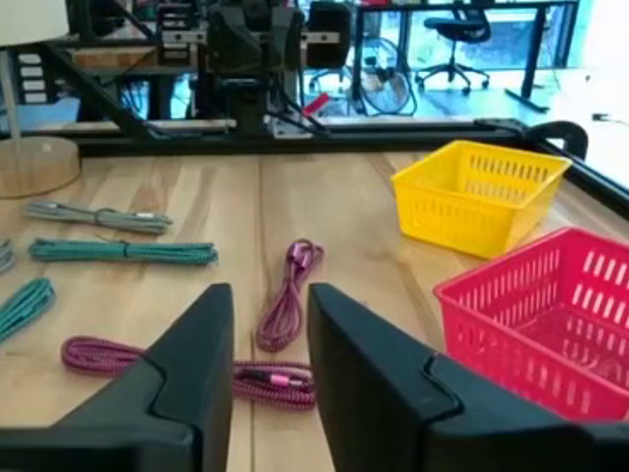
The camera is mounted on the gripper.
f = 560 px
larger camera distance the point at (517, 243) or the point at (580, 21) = the point at (580, 21)
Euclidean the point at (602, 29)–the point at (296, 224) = 4.337 m
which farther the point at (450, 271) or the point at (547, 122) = the point at (547, 122)
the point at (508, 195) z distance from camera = 0.596 m
